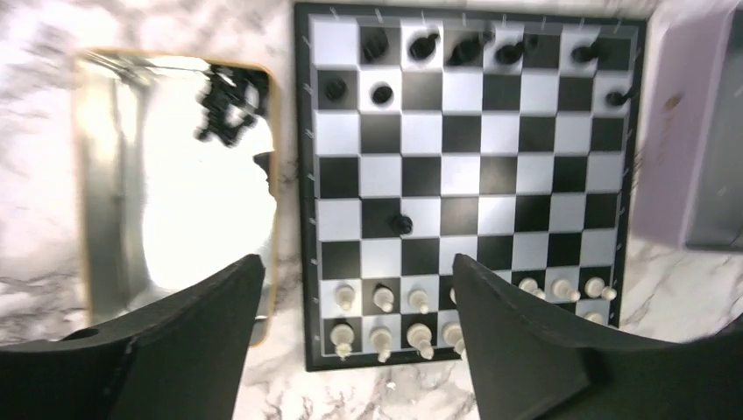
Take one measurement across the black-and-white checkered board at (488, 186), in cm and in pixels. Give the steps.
True span ~ 27.4 cm
Edge pixels: (301, 186), (629, 186)
Apparent span = 629 - 301 = 328 px
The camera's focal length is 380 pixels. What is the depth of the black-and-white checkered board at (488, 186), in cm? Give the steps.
Depth = focal length * true span / apparent span = 380 * 27.4 / 328 = 31.7 cm
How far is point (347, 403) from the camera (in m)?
0.335
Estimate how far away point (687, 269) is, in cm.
36.3
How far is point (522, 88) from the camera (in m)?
0.294
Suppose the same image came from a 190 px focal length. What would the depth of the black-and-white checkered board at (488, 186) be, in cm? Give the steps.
Depth = focal length * true span / apparent span = 190 * 27.4 / 328 = 15.9 cm
